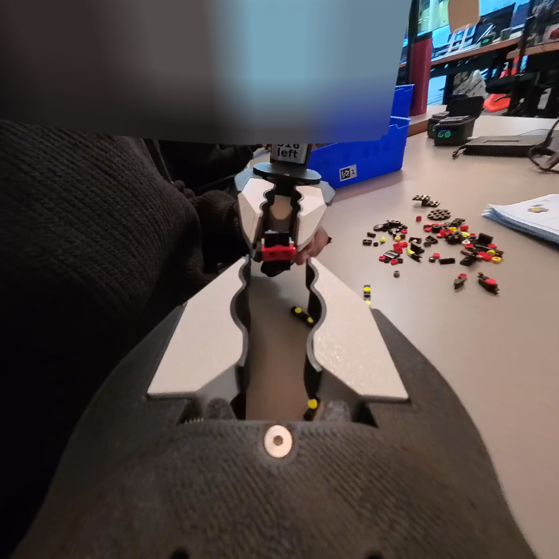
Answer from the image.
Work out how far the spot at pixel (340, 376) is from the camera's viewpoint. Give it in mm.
67 mm

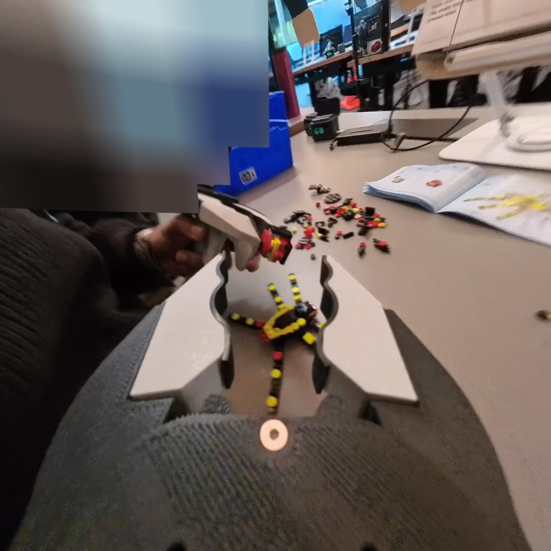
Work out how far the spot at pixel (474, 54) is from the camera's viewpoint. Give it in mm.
292 mm

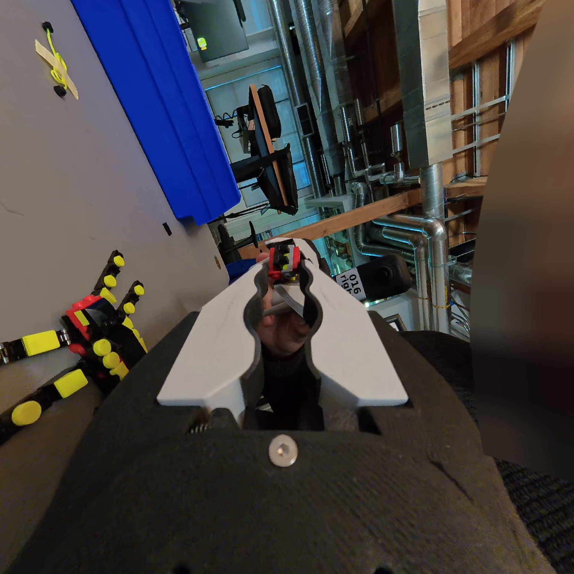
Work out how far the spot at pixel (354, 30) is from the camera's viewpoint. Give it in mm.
3596 mm

